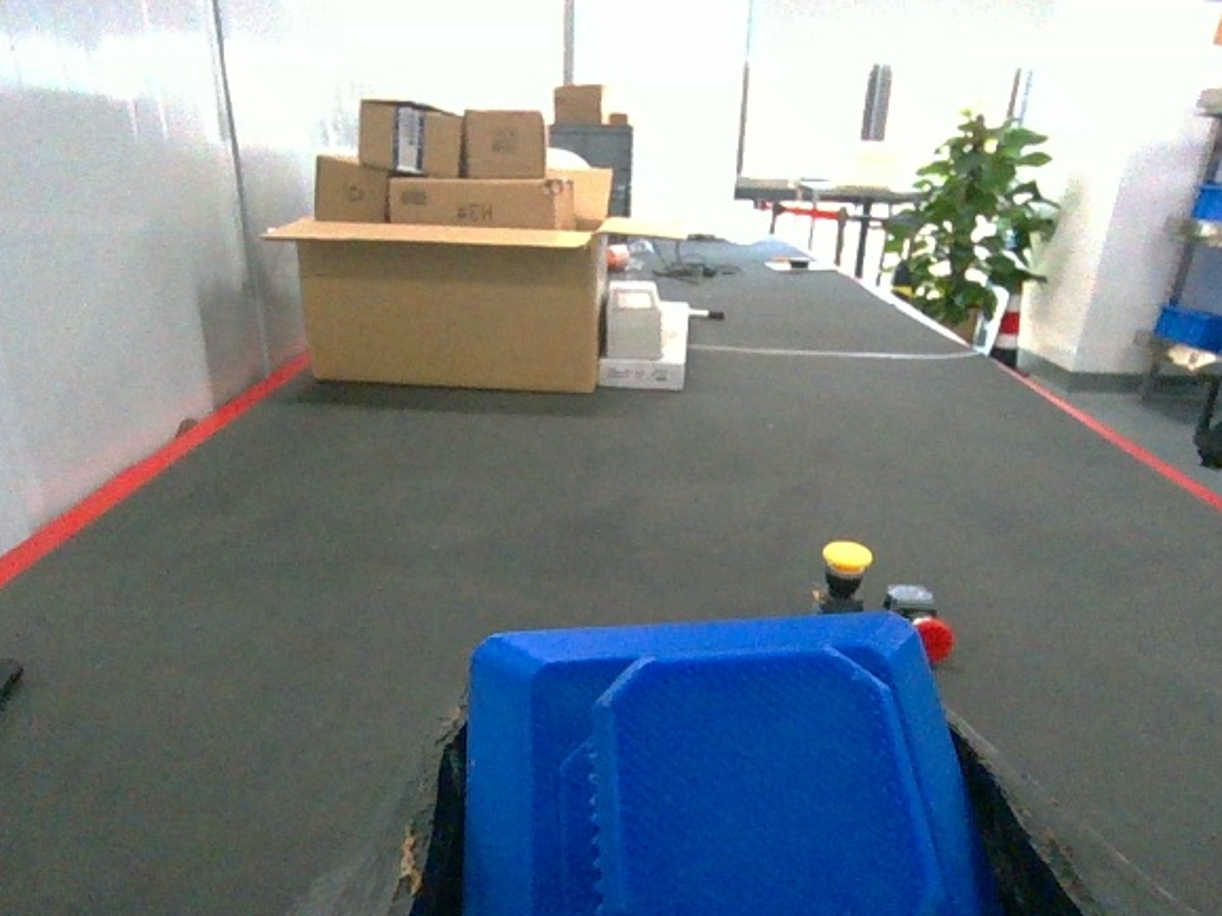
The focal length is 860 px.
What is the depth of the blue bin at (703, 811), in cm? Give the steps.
True span: about 4.6 cm
Opposite edges: (465, 811), (971, 811)
Span in the image = 971 - 465 = 506 px
Distance = focal length * true span / span in the image = 860 * 4.6 / 506 = 7.8 cm
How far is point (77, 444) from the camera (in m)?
0.946
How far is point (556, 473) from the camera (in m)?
1.050
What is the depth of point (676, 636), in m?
0.082
